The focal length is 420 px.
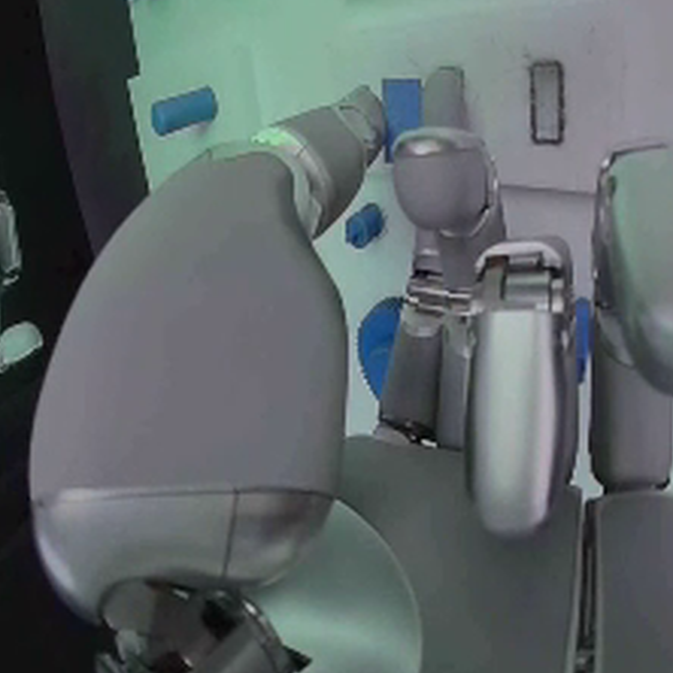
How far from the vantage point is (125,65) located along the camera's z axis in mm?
317

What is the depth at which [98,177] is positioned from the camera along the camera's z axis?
46.7 centimetres

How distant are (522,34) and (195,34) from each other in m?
0.207

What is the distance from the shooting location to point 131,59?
0.307 meters

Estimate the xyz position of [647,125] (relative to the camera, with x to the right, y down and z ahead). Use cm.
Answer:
(10.4, -5.1, 10.7)

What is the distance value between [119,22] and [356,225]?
11.36 inches

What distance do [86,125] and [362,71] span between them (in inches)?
17.37

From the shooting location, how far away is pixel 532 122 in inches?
5.08

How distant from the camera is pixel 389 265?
214 mm

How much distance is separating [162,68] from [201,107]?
0.245ft

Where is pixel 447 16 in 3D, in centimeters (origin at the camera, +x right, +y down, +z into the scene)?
(4.1, -9.4, 13.1)

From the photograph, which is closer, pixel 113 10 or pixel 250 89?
pixel 250 89

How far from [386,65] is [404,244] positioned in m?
0.072

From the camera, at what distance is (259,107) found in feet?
0.719

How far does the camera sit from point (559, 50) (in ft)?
0.368

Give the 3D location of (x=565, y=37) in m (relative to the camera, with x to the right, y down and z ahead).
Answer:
(0.077, -0.076, 0.109)

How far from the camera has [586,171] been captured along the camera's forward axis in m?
0.125

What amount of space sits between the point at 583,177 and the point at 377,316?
116mm

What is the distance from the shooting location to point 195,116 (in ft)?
0.716
